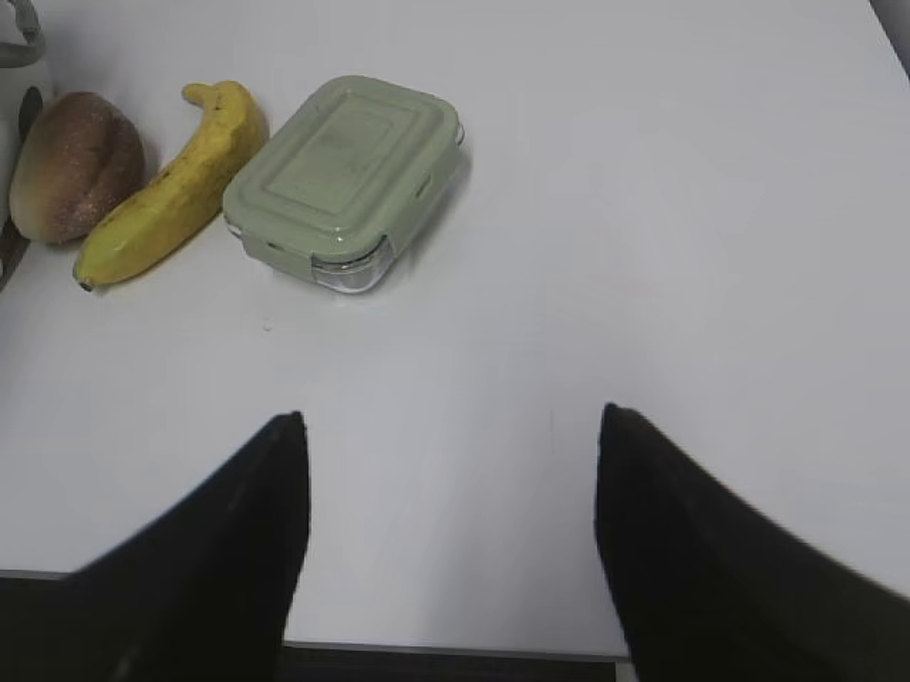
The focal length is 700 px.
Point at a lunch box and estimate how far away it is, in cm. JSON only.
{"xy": [349, 178], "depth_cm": 39.2}
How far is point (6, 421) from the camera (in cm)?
38.2
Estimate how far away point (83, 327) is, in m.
0.417
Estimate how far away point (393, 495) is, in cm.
34.5
